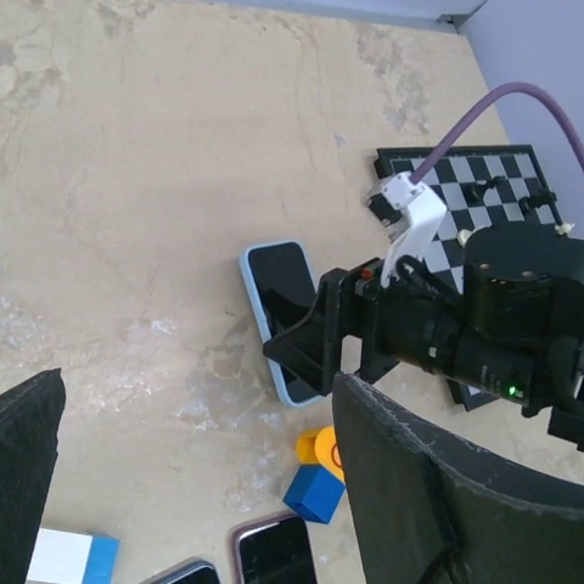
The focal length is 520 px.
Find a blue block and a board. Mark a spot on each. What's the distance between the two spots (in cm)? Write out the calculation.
Blue block: at (313, 498), depth ≈ 44.3 cm
Board: at (470, 164), depth ≈ 68.8 cm
Gap in the image plane ≈ 42.6 cm
Depth gap = 68.8 - 44.3 = 24.5 cm
Distance = sqrt(gap in the image plane^2 + depth gap^2) = sqrt(42.6^2 + 24.5^2) = 49.1 cm
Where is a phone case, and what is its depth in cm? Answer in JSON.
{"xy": [245, 258], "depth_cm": 48.1}
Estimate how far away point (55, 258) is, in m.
0.434
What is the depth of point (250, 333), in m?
0.496
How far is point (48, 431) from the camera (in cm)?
13.3
